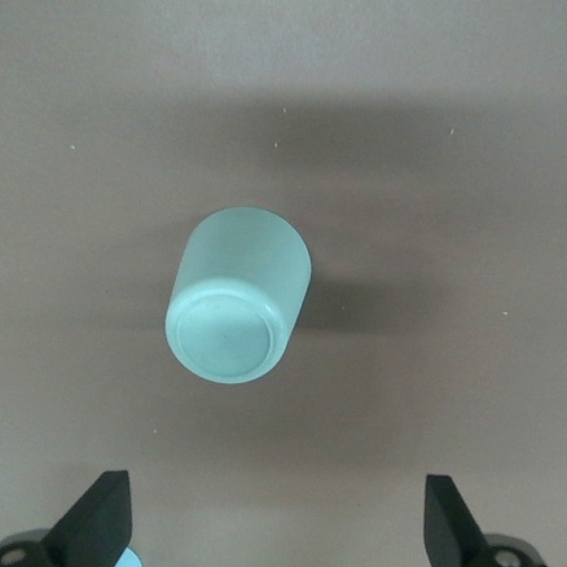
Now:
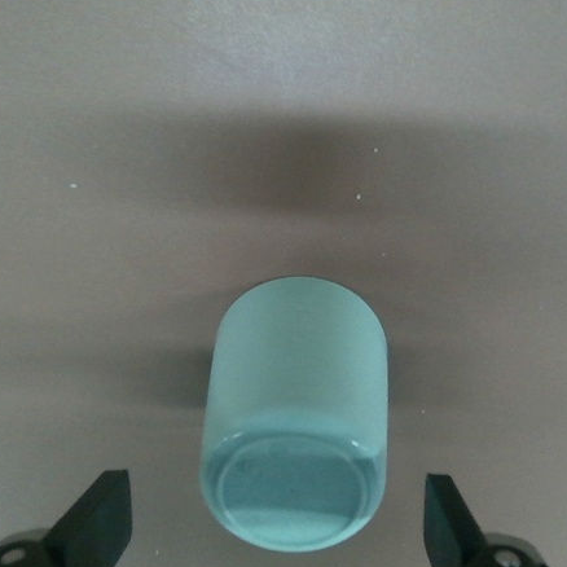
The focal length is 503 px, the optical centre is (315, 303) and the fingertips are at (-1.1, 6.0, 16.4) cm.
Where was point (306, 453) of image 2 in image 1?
[234, 311]
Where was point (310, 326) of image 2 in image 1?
[245, 234]
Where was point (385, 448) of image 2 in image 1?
[293, 318]
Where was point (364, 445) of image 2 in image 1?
[274, 310]
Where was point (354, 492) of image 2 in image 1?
[265, 340]
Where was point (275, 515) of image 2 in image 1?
[215, 354]
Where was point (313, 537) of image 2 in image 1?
[242, 370]
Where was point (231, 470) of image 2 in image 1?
[183, 323]
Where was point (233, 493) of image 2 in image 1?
[186, 338]
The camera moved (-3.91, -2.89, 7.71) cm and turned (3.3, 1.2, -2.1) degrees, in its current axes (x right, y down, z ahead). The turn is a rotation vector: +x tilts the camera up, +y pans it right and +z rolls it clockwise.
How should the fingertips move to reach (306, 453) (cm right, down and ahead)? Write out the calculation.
Match in image 1: (234, 311)
Lens distortion: small
Corrected for the turn = (234, 311) rotated by (-3.3, -1.2, 2.1) degrees = (222, 337)
Shift in y = 337 − 453 = -116 px
Pixels from centre = 337 − 303 = 34 px
Depth = (focal length × move down − pixels from centre × move ahead) / shift = (503 × (-2.89) − 34 × 7.71) / (-116) = (-1453.67 − 262.14) / (-116) = -1715.81 / (-116) = 14.8 cm
Right of the camera = (x − centre x) × depth / focal length = (306 − 315) × 14.8 / 503 = -0.3 cm
Down from the camera = (y − centre y) × depth / focal length = (453 − 303) × 14.8 / 503 = 4.4 cm
From the fingertips = (right, down, depth) − fingertips = (-0.3, 4.4, 14.8) − (-1.1, 6.0, 16.4) = (0.8, -1.6, -1.6) cm
Between the fingers? maybe
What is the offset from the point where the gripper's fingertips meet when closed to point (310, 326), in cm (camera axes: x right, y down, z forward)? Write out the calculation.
Match in image 1: (245, 234)
Lens distortion: small
Corrected for the turn = (245, 234) rotated by (-3.3, -1.2, 2.1) degrees = (237, 260)
Shift in x = 237 − 310 = -73 px
Pixels from centre = 237 − 315 = -78 px
Depth = (focal length × move right − pixels from centre × move ahead) / shift = (503 × (-3.91) − (-78) × 7.71) / (-73) = (-1966.73 − (-601.38)) / (-73) = -1365.35 / (-73) = 18.7 cm
Right of the camera = (x − centre x) × depth / focal length = (310 − 315) × 18.7 / 503 = -0.2 cm
Down from the camera = (y − centre y) × depth / focal length = (326 − 303) × 18.7 / 503 = 0.9 cm
From the fingertips = (right, down, depth) − fingertips = (-0.2, 0.9, 18.7) − (-1.1, 6.0, 16.4) = (0.9, -5.1, 2.3) cm
Between the fingers? no
